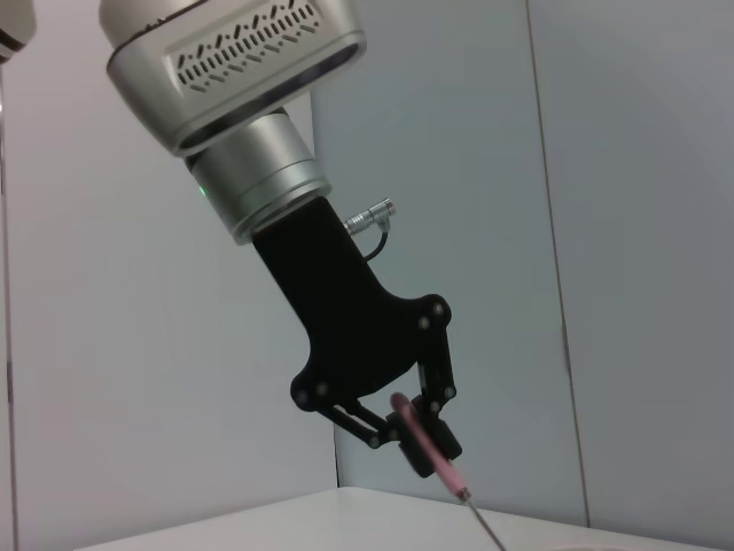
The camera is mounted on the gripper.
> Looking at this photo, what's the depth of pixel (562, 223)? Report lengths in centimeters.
71.8 cm, roughly.
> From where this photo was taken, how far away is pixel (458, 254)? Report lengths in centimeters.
82.8 cm or so.
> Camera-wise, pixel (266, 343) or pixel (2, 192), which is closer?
That would be pixel (2, 192).
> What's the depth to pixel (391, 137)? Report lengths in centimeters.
Maybe 91.7 cm.
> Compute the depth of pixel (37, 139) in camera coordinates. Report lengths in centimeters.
81.3 cm or so.
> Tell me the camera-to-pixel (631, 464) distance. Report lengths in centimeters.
Depth: 66.4 cm.
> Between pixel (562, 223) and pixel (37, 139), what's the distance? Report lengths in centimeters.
My estimate is 60.1 cm.
